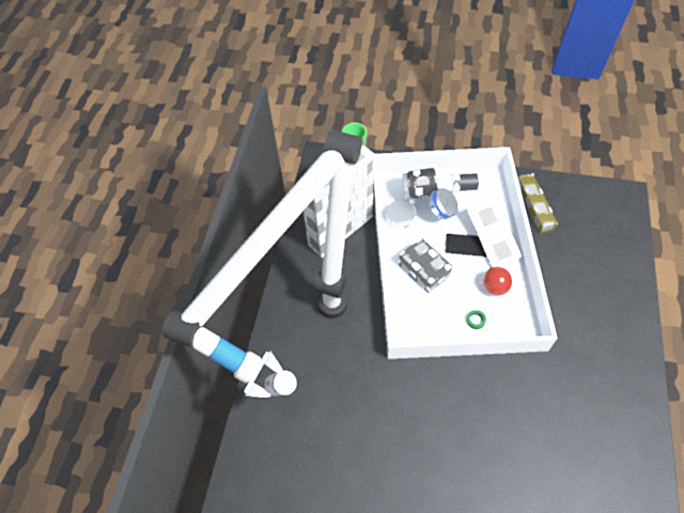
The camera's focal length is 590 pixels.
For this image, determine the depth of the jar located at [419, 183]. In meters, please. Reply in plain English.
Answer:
The depth is 1.63 m.
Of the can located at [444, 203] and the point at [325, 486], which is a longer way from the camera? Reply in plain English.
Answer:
I'd go with the can located at [444, 203].
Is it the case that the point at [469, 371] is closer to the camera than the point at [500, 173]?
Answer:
Yep
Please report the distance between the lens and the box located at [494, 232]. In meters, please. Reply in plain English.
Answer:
Roughly 1.59 m.
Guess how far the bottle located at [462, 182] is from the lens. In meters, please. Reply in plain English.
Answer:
Roughly 1.69 m from the viewpoint.
